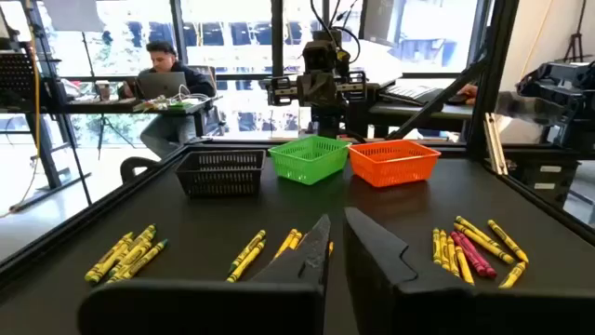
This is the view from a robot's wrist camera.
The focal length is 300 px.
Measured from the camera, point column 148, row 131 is 2569 millimeters away.
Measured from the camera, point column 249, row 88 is 3118 millimeters away.
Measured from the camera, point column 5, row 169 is 2787 millimeters away.
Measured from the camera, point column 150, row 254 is 369 millimeters away.
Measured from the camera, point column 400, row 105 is 1021 millimeters away.
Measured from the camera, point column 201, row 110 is 2212 millimeters away.
